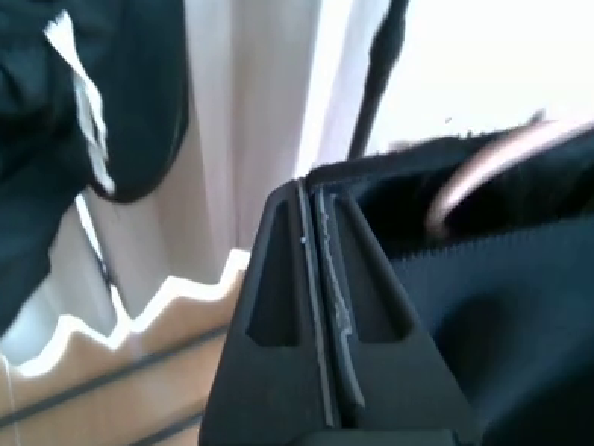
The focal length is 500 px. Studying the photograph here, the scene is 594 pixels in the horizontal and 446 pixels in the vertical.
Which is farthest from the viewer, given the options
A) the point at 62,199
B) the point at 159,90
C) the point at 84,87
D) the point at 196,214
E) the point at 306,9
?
the point at 196,214

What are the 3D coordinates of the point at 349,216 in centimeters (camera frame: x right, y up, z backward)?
(1.2, 0.2, -11.6)

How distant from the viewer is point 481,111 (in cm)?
120.3

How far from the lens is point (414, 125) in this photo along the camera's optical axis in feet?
3.697

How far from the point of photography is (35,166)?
39.4 cm

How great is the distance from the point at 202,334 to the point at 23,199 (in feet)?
2.709

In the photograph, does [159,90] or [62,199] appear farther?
[159,90]

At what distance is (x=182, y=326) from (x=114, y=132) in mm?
742

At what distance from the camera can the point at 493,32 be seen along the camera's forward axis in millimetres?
966

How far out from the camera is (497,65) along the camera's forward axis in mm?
1073

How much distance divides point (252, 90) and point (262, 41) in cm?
9.9

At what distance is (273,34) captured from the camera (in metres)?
0.744

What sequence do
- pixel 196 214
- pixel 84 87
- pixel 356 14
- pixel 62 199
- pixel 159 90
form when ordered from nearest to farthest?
pixel 84 87, pixel 62 199, pixel 159 90, pixel 356 14, pixel 196 214

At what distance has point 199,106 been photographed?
2.429 ft

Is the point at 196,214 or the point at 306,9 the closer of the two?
the point at 306,9

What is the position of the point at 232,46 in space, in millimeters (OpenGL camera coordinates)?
(-102, 279, -773)

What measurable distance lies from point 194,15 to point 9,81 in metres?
0.371

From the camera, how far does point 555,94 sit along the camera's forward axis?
4.205 ft

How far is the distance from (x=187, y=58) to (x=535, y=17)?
2.410 feet

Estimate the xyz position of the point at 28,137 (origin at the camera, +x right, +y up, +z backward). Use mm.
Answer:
(-205, 66, -366)

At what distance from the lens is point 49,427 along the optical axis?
3.308 ft

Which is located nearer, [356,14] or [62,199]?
[62,199]

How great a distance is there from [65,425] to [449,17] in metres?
1.095
